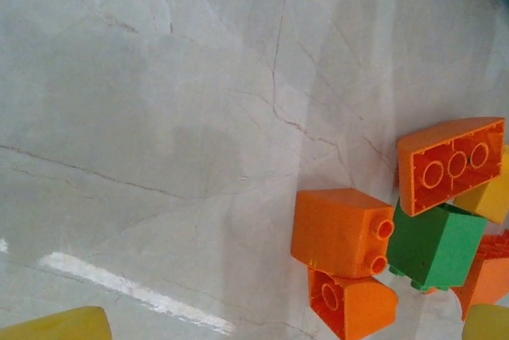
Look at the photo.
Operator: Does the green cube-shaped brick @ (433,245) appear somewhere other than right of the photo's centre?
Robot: No.
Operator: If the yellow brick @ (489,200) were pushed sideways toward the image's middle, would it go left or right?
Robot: Left.
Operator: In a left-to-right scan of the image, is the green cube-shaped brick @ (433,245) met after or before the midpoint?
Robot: After.
